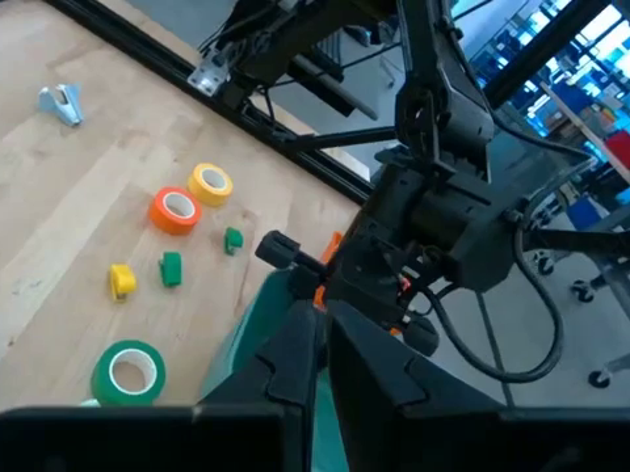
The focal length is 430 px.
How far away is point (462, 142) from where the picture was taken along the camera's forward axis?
356 millimetres

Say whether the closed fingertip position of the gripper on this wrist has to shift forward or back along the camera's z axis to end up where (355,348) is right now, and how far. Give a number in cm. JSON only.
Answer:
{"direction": "back", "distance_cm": 3.0}

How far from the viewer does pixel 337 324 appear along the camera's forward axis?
0.304 feet

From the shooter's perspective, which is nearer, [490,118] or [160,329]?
[490,118]

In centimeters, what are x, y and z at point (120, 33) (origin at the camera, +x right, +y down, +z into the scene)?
(-34.0, -35.4, 71.4)

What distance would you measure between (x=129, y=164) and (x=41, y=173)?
0.116m

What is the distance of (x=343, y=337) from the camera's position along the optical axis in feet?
0.285

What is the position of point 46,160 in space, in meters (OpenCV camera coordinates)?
(-0.316, -0.089, 0.474)

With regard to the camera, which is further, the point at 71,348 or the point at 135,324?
the point at 135,324

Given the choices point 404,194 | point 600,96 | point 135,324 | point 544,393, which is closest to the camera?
point 404,194

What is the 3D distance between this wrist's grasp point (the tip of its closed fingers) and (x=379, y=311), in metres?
0.224

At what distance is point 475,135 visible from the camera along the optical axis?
0.359 meters

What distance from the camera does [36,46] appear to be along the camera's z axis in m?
0.583

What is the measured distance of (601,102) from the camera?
4.336m

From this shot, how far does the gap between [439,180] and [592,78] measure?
5.121 m

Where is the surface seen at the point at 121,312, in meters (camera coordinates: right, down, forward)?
(-0.199, 0.079, 0.419)

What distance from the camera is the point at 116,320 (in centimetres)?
41.1

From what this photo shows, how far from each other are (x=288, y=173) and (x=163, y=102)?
0.820 ft

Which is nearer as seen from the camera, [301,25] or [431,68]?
[431,68]

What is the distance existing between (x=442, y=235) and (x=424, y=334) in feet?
0.333

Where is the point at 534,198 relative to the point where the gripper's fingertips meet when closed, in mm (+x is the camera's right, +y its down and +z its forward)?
(157, -47, 211)

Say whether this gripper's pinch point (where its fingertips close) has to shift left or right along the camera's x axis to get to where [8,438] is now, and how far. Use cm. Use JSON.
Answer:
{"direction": "left", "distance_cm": 2.7}

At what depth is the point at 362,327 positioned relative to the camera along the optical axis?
9.0 centimetres

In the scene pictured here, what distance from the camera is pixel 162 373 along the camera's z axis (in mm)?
383

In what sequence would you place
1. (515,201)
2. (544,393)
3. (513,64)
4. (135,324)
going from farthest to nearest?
(544,393), (513,64), (135,324), (515,201)

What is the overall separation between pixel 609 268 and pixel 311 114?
3798 mm

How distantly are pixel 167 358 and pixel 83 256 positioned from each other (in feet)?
0.463
